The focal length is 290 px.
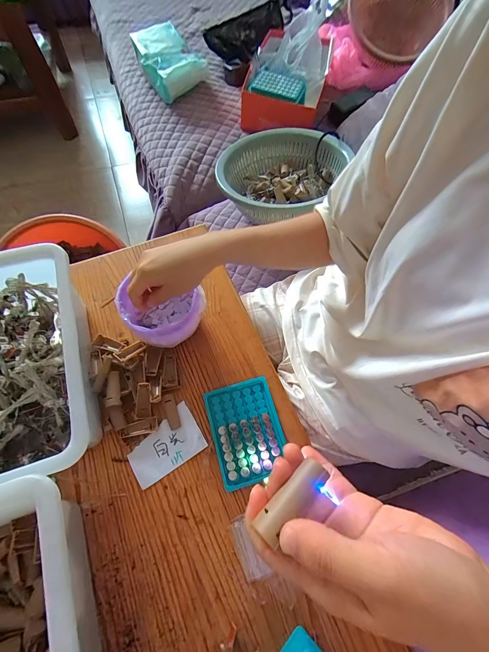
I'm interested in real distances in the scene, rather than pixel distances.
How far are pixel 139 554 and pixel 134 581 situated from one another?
0.025 metres

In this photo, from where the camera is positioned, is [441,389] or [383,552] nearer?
[383,552]

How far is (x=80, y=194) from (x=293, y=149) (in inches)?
45.07

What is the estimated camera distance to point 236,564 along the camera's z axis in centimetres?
34.7

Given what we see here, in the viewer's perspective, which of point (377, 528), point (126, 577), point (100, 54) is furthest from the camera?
point (100, 54)

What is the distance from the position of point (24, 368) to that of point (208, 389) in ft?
0.741

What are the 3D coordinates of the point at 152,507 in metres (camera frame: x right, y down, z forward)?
(-0.118, 0.232, 0.367)

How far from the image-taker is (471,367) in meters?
0.222

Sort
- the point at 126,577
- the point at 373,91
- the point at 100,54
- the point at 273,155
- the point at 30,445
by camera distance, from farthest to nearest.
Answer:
the point at 100,54, the point at 373,91, the point at 273,155, the point at 30,445, the point at 126,577

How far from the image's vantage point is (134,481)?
37.6 cm

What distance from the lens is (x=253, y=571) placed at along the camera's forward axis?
1.126ft

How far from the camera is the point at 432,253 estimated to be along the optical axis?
23.5 centimetres

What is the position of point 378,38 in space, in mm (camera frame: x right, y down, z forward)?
(379, -815, 813)

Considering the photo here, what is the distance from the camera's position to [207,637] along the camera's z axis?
0.320 metres

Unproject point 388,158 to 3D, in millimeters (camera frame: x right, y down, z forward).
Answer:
(126, -146, 250)

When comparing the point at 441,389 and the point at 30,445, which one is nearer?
the point at 441,389

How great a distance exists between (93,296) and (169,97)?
65.0 cm

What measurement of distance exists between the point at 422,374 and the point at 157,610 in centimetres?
39.1

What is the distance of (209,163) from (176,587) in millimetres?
829

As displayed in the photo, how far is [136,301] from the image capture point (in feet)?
1.170

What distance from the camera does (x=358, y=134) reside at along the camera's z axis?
653 mm

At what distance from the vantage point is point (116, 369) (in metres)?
0.418
